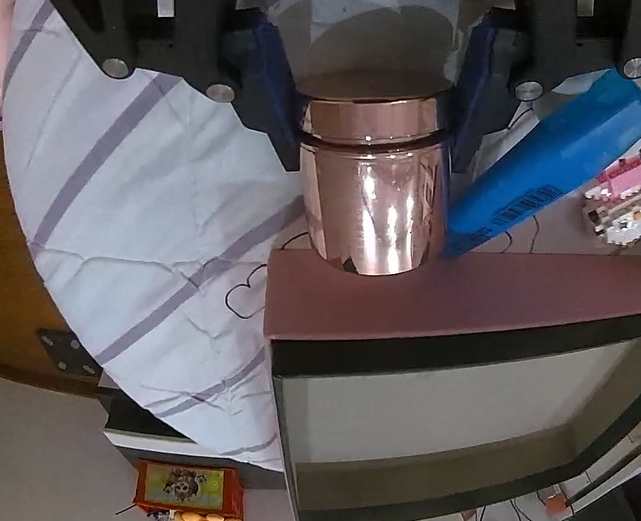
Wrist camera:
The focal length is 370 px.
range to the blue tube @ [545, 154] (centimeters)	9.1
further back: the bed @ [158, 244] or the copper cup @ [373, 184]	bed
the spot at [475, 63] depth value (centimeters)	7.0
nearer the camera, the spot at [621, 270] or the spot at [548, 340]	spot at [548, 340]
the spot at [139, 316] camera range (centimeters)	16.7
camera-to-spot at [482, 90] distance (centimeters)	7.1
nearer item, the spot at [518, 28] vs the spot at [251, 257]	spot at [518, 28]
